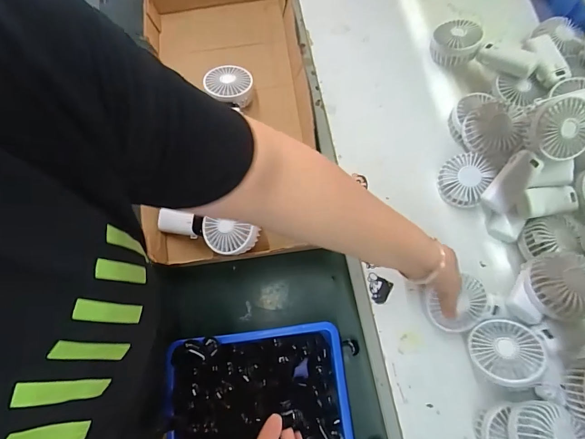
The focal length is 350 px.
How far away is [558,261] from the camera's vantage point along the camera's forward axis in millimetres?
474

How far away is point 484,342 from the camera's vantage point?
0.47m

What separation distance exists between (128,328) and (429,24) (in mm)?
795

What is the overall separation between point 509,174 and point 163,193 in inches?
19.05

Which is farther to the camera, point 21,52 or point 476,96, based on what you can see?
point 476,96

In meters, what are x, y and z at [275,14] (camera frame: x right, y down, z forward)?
(-0.036, -0.419, 0.718)

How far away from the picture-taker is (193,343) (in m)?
0.49

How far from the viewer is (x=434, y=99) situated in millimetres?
712

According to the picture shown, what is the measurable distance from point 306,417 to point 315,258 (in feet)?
0.76

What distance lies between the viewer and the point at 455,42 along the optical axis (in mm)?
624

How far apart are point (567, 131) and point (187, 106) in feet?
1.69

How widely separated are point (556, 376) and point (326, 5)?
741 mm

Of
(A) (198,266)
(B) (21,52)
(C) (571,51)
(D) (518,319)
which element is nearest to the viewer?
(B) (21,52)

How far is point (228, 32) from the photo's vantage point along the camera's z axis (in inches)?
28.03

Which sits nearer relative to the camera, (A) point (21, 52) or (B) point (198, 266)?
(A) point (21, 52)

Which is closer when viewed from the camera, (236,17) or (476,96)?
(476,96)

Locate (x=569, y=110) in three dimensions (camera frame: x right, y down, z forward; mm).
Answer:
(385, -151, 489)

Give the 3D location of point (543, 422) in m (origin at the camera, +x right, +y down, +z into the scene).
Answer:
(0.295, 0.239, 0.414)

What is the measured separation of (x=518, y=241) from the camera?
55.3cm

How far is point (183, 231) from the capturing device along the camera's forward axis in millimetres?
563

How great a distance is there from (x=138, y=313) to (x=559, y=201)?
1.984 feet

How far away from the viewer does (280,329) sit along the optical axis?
514mm

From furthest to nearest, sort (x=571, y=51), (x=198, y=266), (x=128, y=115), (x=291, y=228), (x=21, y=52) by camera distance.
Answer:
(x=571, y=51), (x=198, y=266), (x=291, y=228), (x=128, y=115), (x=21, y=52)
